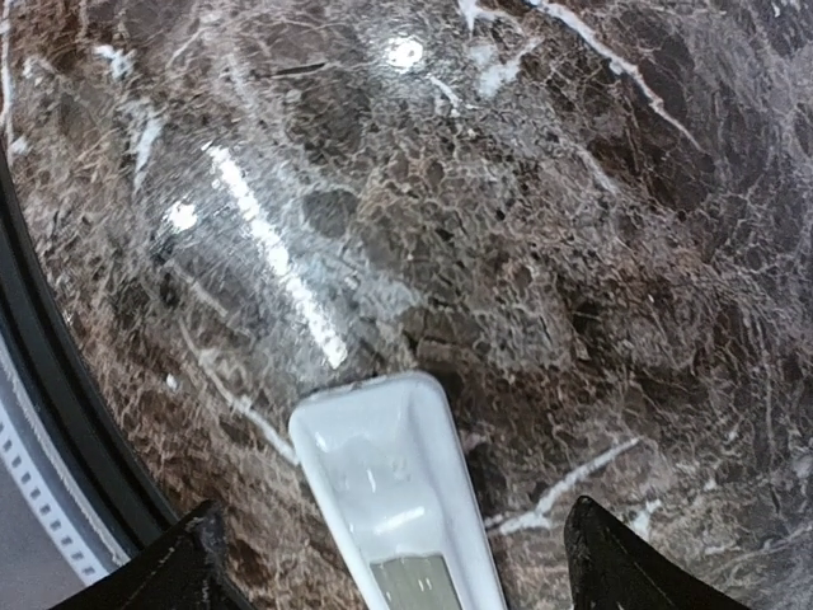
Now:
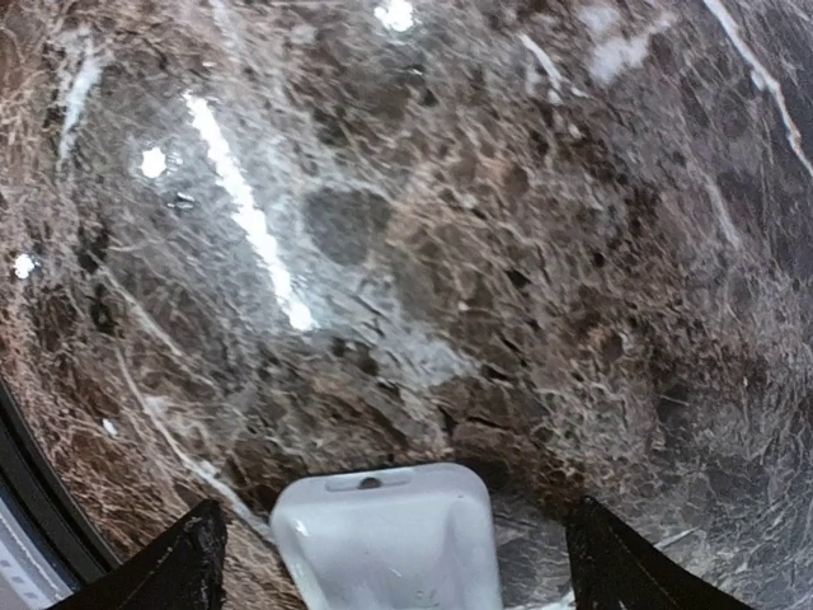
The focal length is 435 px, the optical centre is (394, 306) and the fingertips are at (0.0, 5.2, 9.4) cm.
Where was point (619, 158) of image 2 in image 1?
[505, 144]
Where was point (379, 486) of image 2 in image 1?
[360, 388]
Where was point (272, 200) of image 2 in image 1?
[283, 202]
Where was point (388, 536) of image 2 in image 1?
[368, 423]
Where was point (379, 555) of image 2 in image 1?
[363, 440]
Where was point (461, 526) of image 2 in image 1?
[422, 411]
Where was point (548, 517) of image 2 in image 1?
[503, 422]
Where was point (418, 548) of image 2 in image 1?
[390, 430]
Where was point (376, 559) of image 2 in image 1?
[361, 443]
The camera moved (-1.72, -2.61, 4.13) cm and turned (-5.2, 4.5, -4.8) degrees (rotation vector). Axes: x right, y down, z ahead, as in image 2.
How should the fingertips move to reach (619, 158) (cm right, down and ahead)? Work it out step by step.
In image 1: (505, 144)
Lens distortion: too large to triangulate
Depth by eye ≈ 7.5 cm
Right of the camera ≈ 4.5 cm
Down from the camera ≈ -2.9 cm
Offset = (right, down, depth) − fingertips = (4.5, -2.9, 7.5) − (0.0, 5.2, 9.4) = (4.5, -8.1, -1.9) cm
Between the fingers? no
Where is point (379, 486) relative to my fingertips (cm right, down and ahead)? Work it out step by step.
In image 1: (360, 388)
Lens distortion: small
Corrected for the turn = (360, 388) rotated by (5.2, -4.5, 4.8) degrees = (321, 344)
Disparity in y = 344 − 486 = -142 px
Pixels from centre = 344 − 306 = 38 px
Depth = (focal length × move down − pixels from centre × move ahead) / disparity = (435 × (-2.61) − 38 × 4.13) / (-142) = (-1135.35 − 156.94) / (-142) = -1292.29 / (-142) = 9.1 cm
Right of the camera ≈ -0.3 cm
Down from the camera ≈ 4.0 cm
Offset = (right, down, depth) − fingertips = (-0.3, 4.0, 9.1) − (0.0, 5.2, 9.4) = (-0.3, -1.2, -0.3) cm
Between the fingers? maybe
